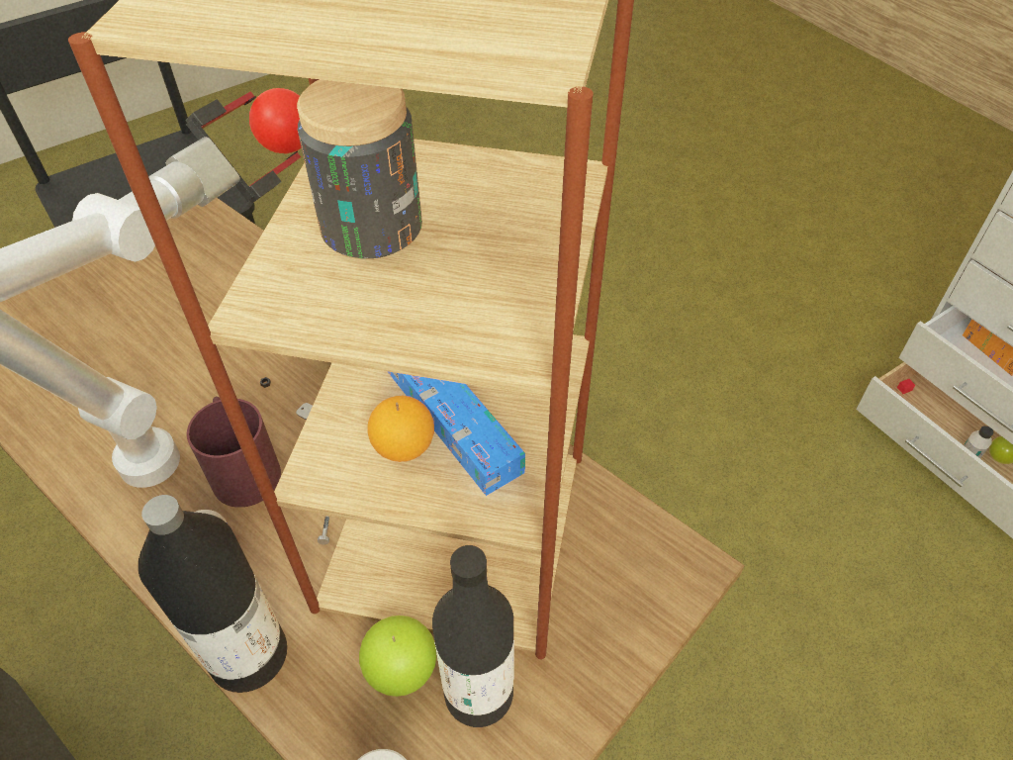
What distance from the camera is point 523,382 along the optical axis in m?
0.597

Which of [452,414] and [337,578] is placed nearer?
[452,414]

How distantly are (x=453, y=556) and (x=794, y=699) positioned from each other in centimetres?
135.9

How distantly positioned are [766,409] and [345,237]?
1.813m

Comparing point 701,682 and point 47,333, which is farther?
point 701,682

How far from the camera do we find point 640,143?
3.030m

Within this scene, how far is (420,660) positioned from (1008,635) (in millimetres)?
1563

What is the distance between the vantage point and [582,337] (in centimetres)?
93.7

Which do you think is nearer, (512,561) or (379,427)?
(379,427)

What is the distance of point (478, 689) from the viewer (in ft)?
2.677

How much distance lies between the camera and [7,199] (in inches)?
111.89

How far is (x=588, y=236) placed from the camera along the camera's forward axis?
2.284 ft

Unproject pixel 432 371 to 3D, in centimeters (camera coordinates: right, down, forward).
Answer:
(-5.3, -0.6, 60.4)

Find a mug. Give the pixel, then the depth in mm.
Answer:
(231, 467), 1011 mm

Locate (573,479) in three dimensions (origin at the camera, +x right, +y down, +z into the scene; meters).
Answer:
(0.087, 0.129, 1.102)

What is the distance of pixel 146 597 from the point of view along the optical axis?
100.0cm

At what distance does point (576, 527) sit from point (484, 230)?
483 millimetres

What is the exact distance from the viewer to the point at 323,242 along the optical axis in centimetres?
69.2
